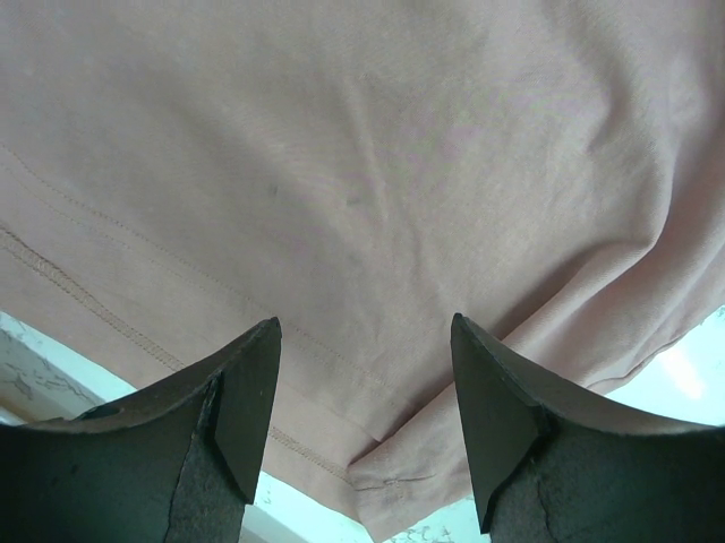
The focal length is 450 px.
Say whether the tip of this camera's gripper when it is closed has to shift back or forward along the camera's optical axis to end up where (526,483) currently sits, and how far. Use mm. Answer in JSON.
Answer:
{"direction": "back", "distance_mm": 70}

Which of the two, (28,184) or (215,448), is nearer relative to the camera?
(215,448)

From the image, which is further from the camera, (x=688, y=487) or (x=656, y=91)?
(x=656, y=91)

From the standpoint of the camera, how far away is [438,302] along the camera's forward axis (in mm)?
201

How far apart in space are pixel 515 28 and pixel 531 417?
0.483ft

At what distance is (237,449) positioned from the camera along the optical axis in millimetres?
101

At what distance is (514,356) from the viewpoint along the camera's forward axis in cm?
10.5

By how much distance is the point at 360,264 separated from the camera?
0.19m

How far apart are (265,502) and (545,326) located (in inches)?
6.69

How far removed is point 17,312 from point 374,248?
0.495 ft

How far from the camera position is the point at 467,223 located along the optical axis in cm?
18.9

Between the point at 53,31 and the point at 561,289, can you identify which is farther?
the point at 561,289

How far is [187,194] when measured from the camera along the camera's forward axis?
0.17 metres

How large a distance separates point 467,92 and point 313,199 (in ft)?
0.24

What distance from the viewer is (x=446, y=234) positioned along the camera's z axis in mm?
190

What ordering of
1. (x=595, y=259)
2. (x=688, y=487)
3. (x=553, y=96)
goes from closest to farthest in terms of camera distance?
(x=688, y=487), (x=553, y=96), (x=595, y=259)

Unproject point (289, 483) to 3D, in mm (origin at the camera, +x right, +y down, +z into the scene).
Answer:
(-41, 109, 229)

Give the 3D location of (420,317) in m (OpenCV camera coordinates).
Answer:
(0.024, 0.020, 0.203)

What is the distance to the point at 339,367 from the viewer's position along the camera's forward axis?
208 millimetres

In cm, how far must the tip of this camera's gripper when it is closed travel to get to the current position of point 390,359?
6.5

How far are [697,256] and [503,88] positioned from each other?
4.22 inches

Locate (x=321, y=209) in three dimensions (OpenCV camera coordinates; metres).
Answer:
(-0.019, -0.026, 0.180)

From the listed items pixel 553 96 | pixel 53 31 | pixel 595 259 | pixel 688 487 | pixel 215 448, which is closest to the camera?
pixel 688 487

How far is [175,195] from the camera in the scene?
0.565 feet

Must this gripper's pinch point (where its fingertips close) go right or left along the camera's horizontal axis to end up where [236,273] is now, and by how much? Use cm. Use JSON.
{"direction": "left", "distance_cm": 5.4}

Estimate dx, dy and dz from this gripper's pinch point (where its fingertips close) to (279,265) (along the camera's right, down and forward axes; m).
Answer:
(-0.036, -0.022, 0.038)

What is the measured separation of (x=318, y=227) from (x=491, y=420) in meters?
0.11
